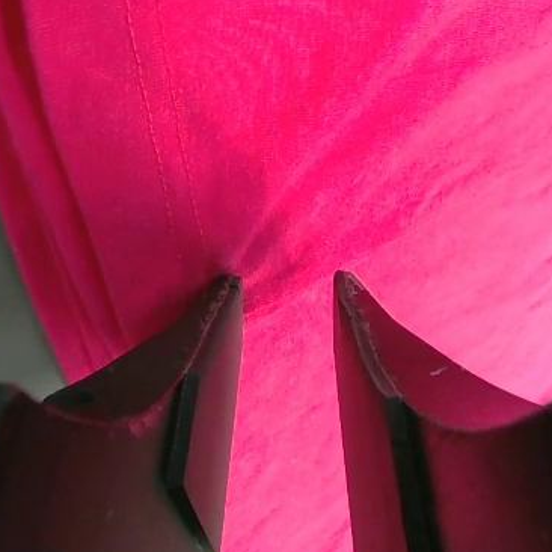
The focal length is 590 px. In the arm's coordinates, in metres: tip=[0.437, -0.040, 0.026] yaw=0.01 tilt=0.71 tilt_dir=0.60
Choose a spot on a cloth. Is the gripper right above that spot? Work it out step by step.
Cloth: pixel (394, 76)
Spot straight below the gripper: (268, 274)
Gap right in the picture ≈ 0.037 m
Gap up in the picture ≈ 0.048 m
Picture right, in the arm's axes = (cos(yaw), sin(yaw)) = (cos(0.01), sin(0.01)) = (1.000, 0.010)
Picture up, in the arm's axes = (-sin(yaw), cos(yaw)) = (-0.010, 1.000)
Move = gap right * picture right + gap up * picture up = 0.037 * (1.000, 0.010) + 0.048 * (-0.010, 1.000) = (0.037, 0.048) m
New position = tip + move = (0.437, -0.040) + (0.037, 0.048) = (0.474, 0.008) m
Length of the move = sqrt(0.037^2 + 0.048^2) = 0.061 m
Lined up (within 0.02 m)? 0.061 >= 0.02, so no
